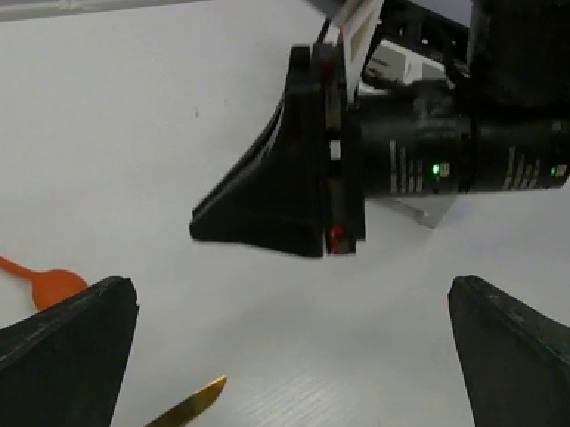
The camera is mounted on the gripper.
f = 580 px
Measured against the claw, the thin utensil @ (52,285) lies left.
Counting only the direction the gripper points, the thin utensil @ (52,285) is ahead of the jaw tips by 6 in.
